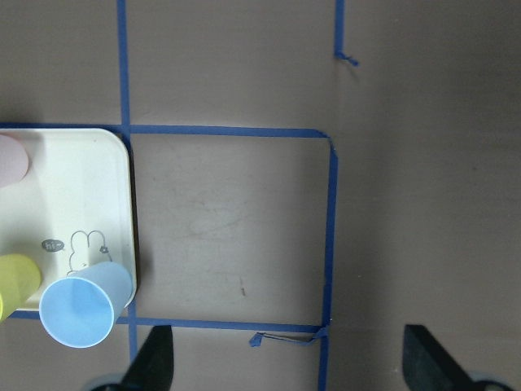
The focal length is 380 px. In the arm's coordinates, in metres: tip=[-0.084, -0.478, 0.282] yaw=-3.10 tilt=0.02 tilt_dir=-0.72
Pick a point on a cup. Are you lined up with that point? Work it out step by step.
Cup: pixel (82, 305)
Where the gripper would land: (279, 222)
Error right in the picture ~ -0.231 m
Error up in the picture ~ -0.090 m
Picture right, in the arm's axes = (cos(yaw), sin(yaw)) = (cos(-3.10), sin(-3.10)) = (-0.999, -0.042)
Picture up, in the arm's axes = (-sin(yaw), cos(yaw)) = (0.042, -0.999)
Move = error right * picture right + error up * picture up = -0.231 * (-0.999, -0.042) + (-0.090) * (0.042, -0.999) = (0.227, 0.100) m
New position = tip + move = (-0.084, -0.478) + (0.227, 0.100) = (0.143, -0.378) m
Length of the move = sqrt(0.227**2 + 0.100**2) = 0.248 m
Lined up (within 0.02 m)? 0.248 >= 0.02, so no
